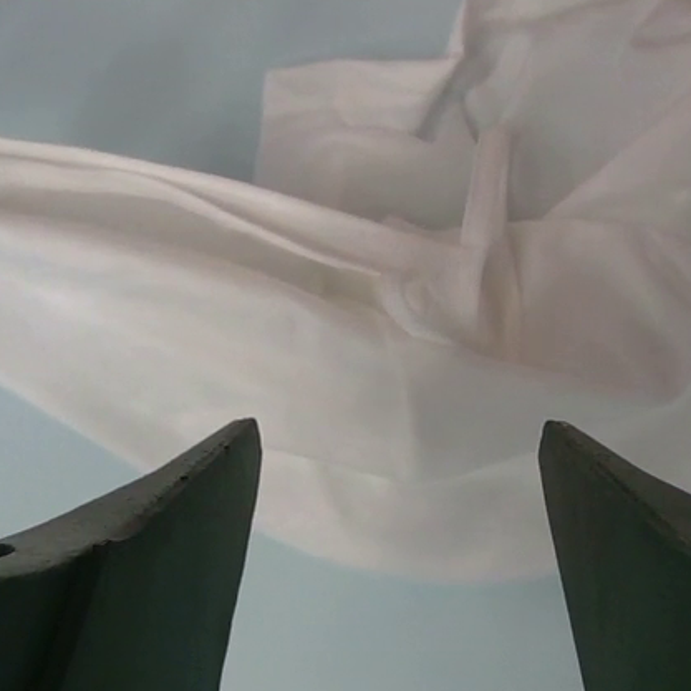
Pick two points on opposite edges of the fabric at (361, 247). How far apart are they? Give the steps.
Real span ≈ 20.4 cm
Endpoints: (317, 65), (441, 578)
Span in the image = √((441 − 317)² + (578 − 65)²) = 528 px
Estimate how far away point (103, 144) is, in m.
0.29
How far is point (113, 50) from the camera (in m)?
0.29
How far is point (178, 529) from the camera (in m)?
0.10
